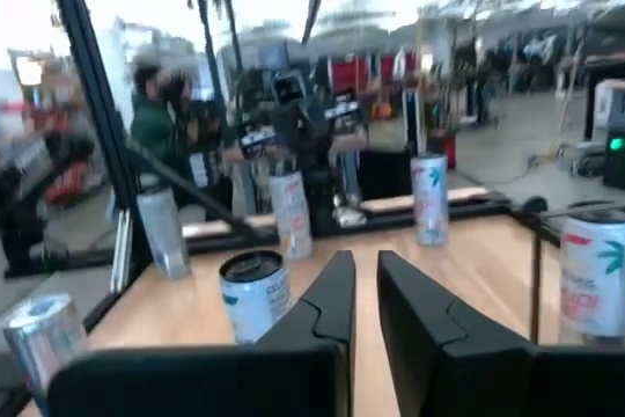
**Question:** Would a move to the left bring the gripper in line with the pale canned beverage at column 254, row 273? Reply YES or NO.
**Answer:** YES.

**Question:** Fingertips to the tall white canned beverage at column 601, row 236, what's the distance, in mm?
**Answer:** It's 294 mm.

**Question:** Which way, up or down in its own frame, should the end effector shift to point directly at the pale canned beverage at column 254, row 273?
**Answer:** The gripper should go down.

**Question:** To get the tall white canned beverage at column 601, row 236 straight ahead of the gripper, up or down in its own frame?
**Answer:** Shift down.

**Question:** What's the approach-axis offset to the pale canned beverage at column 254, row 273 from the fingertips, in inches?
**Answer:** I'd say 6.5 in.

